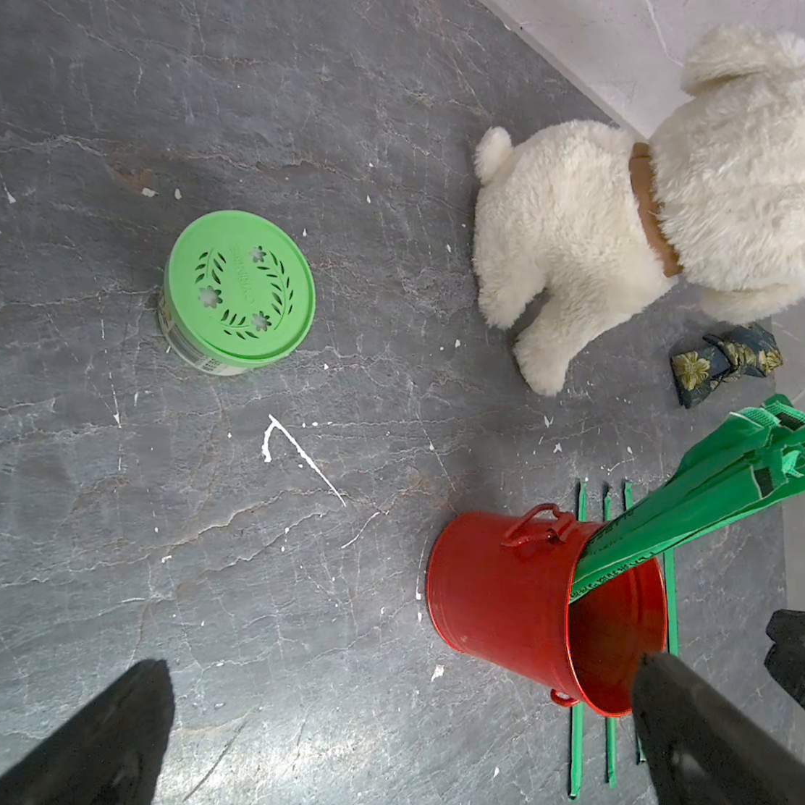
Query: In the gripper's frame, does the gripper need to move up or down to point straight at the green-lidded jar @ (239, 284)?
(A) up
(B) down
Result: A
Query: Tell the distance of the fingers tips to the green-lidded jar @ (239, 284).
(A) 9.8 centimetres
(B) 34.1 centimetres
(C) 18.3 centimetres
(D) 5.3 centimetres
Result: C
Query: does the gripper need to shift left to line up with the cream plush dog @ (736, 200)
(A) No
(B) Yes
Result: A
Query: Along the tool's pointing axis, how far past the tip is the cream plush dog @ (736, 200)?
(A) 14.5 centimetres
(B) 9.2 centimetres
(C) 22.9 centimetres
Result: C
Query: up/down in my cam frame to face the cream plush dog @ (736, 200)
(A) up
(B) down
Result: A
